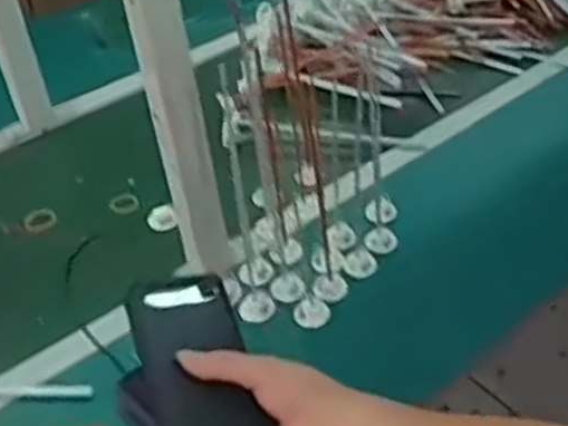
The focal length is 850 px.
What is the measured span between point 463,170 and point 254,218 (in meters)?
0.460

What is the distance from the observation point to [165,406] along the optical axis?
1.965ft

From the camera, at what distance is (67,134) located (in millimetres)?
1288

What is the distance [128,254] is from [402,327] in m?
0.633

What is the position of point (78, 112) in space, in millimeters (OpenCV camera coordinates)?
(-307, -155, 1349)

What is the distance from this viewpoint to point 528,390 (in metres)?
1.745

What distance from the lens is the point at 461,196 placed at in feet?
4.605

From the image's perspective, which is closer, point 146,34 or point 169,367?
point 169,367

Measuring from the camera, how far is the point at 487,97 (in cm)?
132.2

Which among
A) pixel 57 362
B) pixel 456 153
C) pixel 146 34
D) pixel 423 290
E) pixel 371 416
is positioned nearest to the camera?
pixel 371 416

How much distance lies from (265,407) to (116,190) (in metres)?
0.663

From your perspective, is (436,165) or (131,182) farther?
(436,165)

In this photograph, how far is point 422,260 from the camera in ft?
4.964

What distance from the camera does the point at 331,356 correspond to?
1634mm

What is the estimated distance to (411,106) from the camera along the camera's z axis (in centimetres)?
124.6

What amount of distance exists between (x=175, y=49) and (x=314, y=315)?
1.104 ft

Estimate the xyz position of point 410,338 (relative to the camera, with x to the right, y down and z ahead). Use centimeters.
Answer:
(23.8, 23.6, 159.3)

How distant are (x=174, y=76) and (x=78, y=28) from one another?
0.833m

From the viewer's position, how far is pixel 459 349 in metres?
1.569

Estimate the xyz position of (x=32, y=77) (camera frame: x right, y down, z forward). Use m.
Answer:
(-0.351, -0.194, 1.269)

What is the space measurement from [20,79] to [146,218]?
300mm

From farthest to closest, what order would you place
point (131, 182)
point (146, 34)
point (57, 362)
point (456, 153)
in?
point (456, 153), point (131, 182), point (57, 362), point (146, 34)

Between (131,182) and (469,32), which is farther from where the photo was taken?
(469,32)
